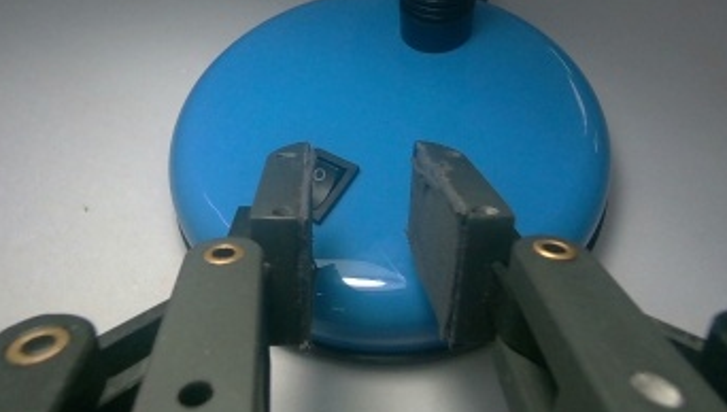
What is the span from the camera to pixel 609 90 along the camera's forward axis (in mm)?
178

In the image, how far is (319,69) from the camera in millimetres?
154

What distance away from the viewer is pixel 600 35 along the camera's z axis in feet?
0.638

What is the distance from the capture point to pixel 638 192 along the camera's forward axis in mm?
154

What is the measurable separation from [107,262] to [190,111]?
5.7 cm

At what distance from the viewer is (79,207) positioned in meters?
0.158

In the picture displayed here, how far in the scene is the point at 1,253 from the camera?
0.149m

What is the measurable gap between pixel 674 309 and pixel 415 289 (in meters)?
0.075

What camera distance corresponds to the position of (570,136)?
0.449ft

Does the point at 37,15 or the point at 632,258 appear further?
the point at 37,15

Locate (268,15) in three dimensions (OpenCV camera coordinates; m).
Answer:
(-0.045, -0.090, 0.212)

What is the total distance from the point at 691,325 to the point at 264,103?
0.451 ft

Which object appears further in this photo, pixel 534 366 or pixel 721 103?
pixel 721 103

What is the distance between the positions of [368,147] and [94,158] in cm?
11.1

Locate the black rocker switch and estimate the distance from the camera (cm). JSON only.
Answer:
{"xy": [336, 179], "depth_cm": 12.9}

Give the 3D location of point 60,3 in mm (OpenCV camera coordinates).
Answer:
(-160, -107, 227)

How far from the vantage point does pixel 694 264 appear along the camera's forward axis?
0.462ft

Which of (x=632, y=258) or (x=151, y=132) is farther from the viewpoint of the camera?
(x=151, y=132)
